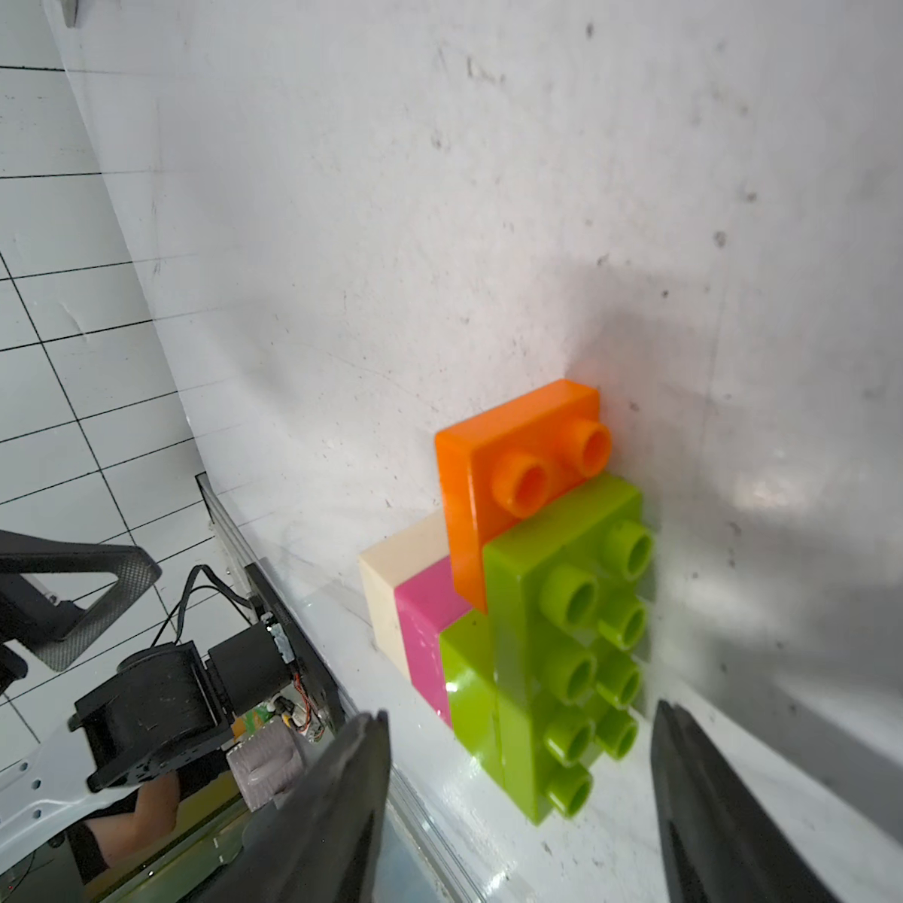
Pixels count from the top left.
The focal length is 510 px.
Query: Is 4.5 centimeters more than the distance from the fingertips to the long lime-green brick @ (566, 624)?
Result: Yes
